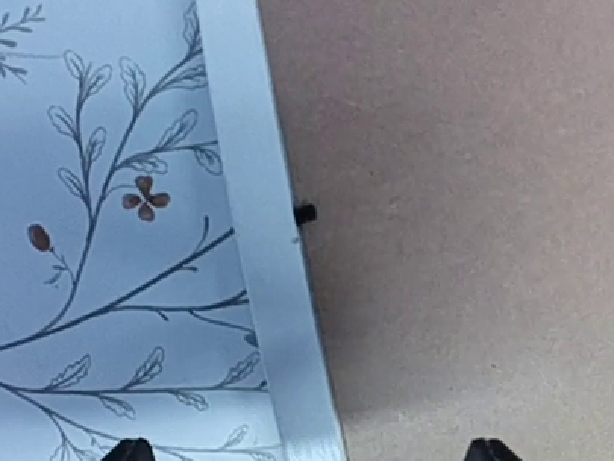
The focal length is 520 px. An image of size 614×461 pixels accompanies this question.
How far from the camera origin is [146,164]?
5.33 inches

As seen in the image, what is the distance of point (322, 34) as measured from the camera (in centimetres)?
13.9

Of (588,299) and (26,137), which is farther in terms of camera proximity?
(588,299)

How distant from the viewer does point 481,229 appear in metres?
0.147

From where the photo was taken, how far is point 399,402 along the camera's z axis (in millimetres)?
143

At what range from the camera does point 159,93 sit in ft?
0.442

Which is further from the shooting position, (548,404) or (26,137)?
(548,404)

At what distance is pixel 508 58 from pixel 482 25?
0.013 metres

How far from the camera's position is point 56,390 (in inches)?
5.27

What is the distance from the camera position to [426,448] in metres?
0.145

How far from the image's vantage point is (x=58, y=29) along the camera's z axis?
12.9 centimetres

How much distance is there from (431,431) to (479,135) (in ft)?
0.296

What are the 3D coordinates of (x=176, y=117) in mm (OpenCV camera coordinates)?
(-36, -31, 136)

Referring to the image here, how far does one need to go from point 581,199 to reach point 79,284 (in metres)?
0.156

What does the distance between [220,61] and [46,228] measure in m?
0.067

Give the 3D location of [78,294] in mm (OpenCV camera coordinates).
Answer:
(-64, 18, 134)

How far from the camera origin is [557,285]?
151 mm

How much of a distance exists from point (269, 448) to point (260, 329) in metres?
0.038

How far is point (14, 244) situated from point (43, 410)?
0.162ft

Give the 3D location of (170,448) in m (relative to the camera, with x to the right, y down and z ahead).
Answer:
(-0.040, 0.064, 0.140)
